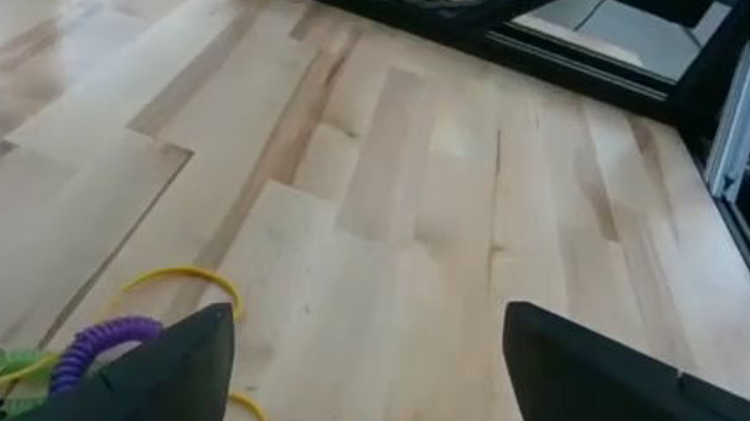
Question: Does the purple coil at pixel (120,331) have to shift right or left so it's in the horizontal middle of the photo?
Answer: right

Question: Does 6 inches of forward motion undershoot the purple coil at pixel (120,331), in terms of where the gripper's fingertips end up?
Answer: no

